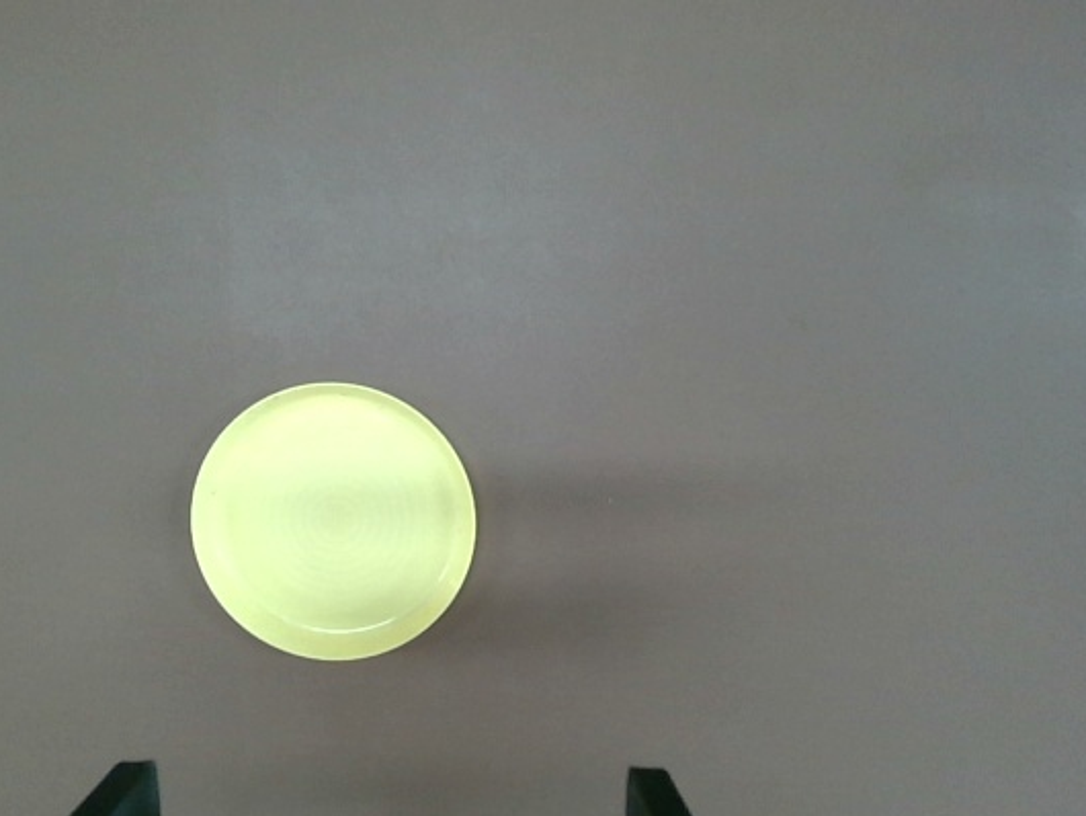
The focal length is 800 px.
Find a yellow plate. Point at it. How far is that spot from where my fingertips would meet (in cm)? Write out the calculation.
Where the fingertips would meet: at (399, 784), depth ≈ 16.4 cm
Yellow plate: at (330, 497), depth ≈ 53.2 cm
Ahead = object depth − fingertip depth = 53.2 − 16.4 = 36.8 cm
Right of the fingertips ≈ -7.0 cm
Down from the fingertips ≈ -5.8 cm
Total distance = √(ahead² + right² + down²) = √(36.8² + (-7.0)² + (-5.8)²) = 37.9 cm
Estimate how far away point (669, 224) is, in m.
0.51
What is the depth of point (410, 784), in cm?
56.6
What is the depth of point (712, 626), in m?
0.55
